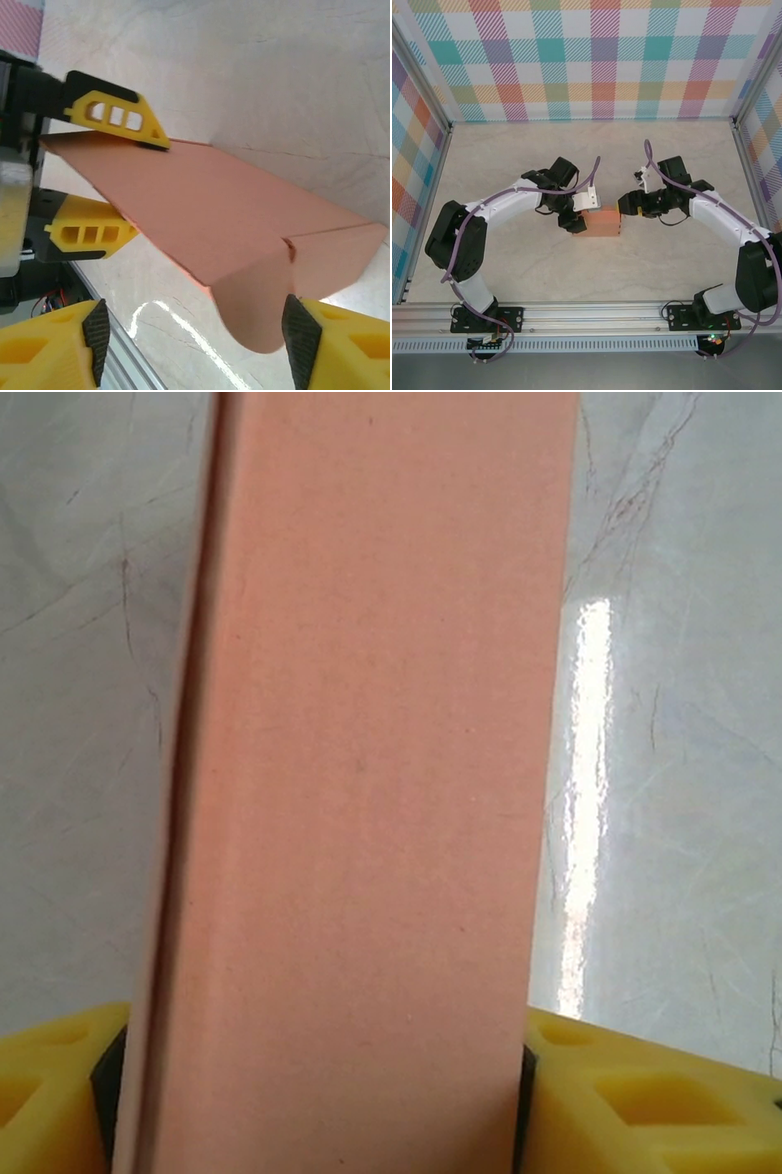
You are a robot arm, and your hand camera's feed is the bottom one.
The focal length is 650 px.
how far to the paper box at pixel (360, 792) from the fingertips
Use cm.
about 4.4 cm
